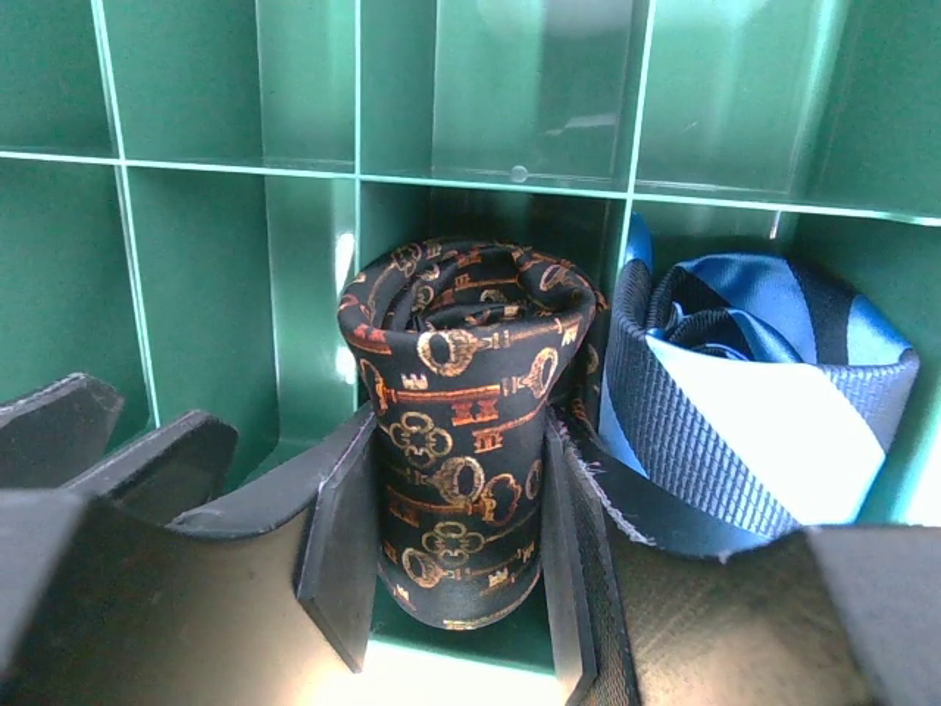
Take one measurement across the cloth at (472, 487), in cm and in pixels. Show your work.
Actual size: about 8.8 cm
Endpoints: (472, 241), (472, 627)
Apparent size = 627 - 241 = 386 px
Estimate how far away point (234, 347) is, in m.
0.186
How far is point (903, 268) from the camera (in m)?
0.117
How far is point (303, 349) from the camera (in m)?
0.216
